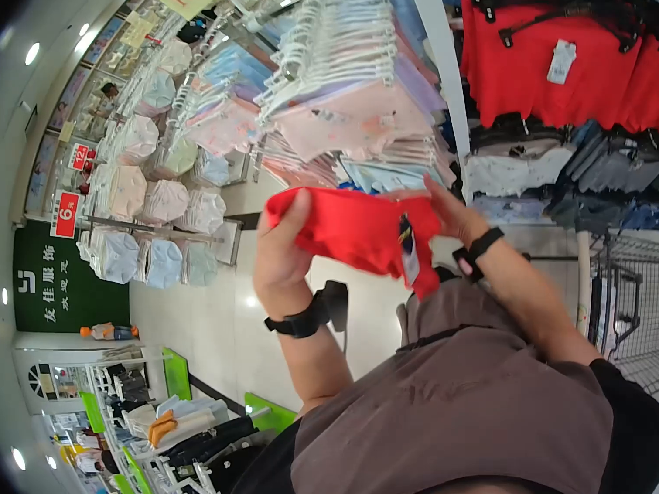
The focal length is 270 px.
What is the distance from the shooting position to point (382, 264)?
26.3cm

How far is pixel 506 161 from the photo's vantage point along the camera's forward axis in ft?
1.799

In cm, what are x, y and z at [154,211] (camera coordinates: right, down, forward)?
(-117.6, -23.5, 150.2)

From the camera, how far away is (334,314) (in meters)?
0.347

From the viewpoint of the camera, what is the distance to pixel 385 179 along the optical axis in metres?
0.750

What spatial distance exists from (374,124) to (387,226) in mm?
341

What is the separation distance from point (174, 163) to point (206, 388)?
87.00 inches

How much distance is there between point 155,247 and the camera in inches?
58.44

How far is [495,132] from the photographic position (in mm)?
549

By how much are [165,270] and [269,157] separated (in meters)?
1.205

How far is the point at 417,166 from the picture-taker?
2.168 ft

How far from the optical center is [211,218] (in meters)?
1.840

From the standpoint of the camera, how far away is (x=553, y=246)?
104.0 centimetres

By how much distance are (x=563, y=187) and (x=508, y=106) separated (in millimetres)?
676

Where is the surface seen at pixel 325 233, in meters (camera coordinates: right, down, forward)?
(-0.003, -0.012, 0.239)

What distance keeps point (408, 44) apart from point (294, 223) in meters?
0.459

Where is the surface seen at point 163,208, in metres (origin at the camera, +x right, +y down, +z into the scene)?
(-1.111, -0.254, 1.525)
